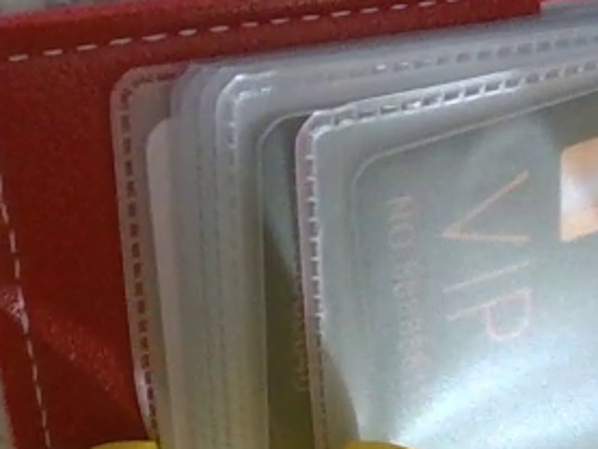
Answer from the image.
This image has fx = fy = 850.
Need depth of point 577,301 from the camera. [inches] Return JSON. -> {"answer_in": 3.9}
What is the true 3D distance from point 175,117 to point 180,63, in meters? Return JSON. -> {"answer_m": 0.005}
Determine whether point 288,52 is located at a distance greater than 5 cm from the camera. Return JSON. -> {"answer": true}
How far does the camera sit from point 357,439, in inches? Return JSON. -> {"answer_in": 3.7}
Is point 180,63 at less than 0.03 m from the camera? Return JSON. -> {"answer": false}
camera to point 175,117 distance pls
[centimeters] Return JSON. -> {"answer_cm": 7.7}
